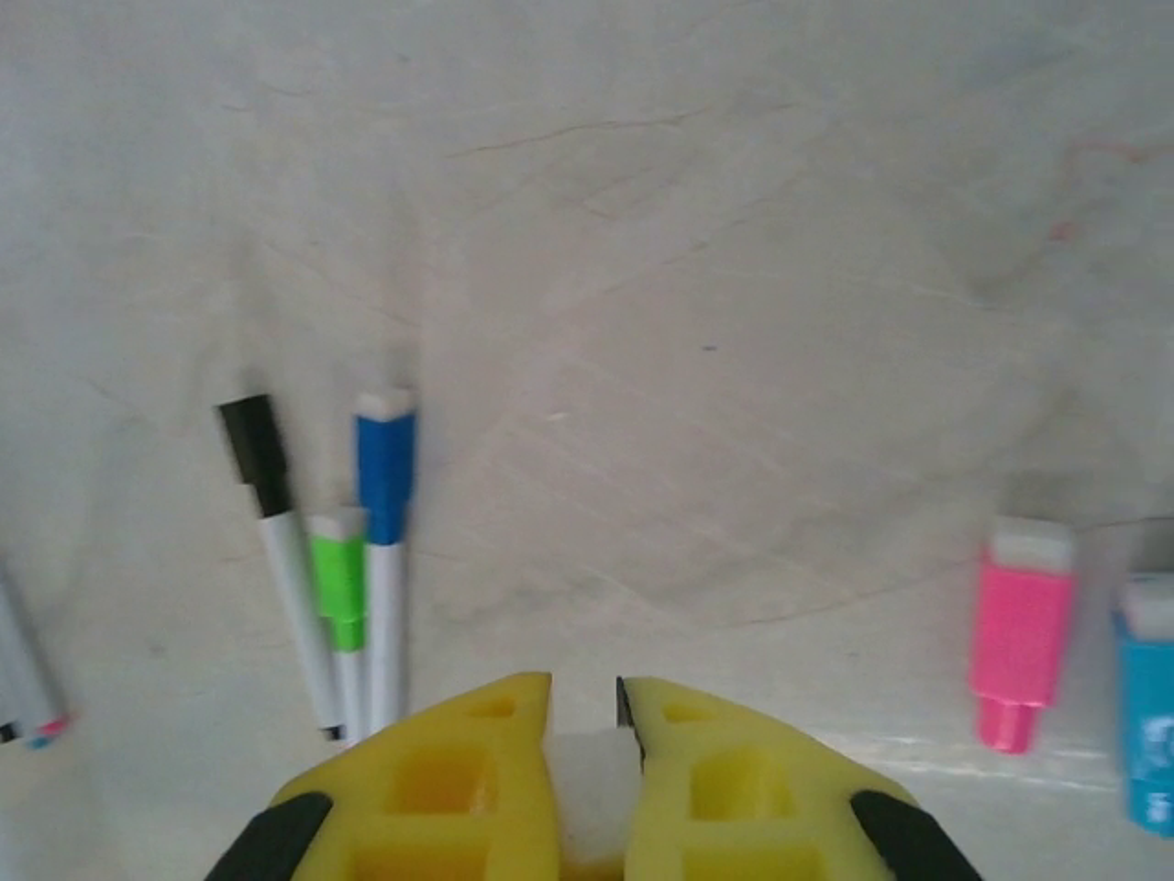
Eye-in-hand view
If this photo were printed mirror-reversed across a two-page spread, which page would the black cap at (250, 421) be on, left or right?
Right

Which way, left or right, should the pink cap at (1020, 628) be pushed, as seen from the camera, to bring it to the middle of the picture?
Left

Laying a cloth over one half of the frame, left or right, which half leaves the black cap at (250, 421) uncovered?
Right

Would the pink cap at (1020, 628) need a longer hook than the black cap at (250, 421) to pull it in to the camera?
No

To get the green cap at (336, 533) sharp after focusing on the pink cap at (1020, 628), would the focus have to move closer in?
No

Seen from the reverse side of a transparent slide of this photo, which side of the pink cap at (1020, 628) is the green cap at (336, 533) on: right or left?
Right

